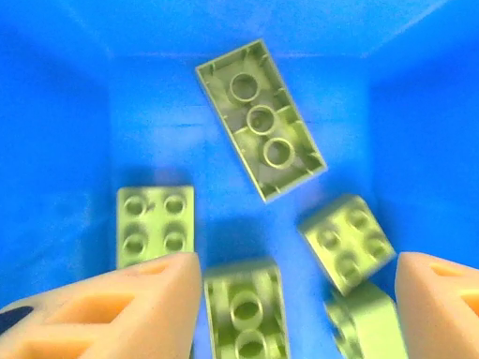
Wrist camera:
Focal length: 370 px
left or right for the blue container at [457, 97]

right

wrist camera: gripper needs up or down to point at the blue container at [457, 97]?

up

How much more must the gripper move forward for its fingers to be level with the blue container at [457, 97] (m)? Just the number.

0.060

